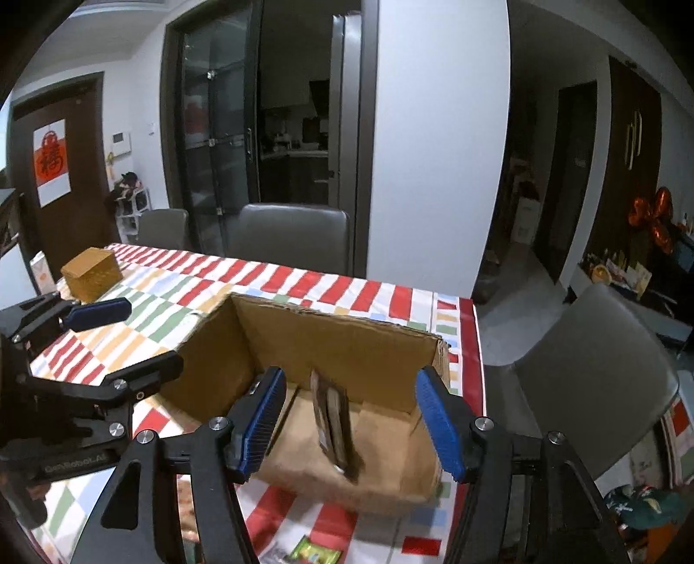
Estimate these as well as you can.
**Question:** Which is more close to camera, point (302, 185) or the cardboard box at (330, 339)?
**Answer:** The cardboard box at (330, 339)

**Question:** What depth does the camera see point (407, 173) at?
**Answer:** Roughly 110.7 cm

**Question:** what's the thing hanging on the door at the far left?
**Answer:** it's a white sheet with a red design and a chinese character on it.

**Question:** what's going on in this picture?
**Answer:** a gripper with blue-padded fingers is in front of an open cardboard box on a table with a colorful cloth, with grey chairs and doorways around it.

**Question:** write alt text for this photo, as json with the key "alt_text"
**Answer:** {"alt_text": "black gripper jaws with blue pads in front of an open cardboard box on a table with a colorful striped cloth"}

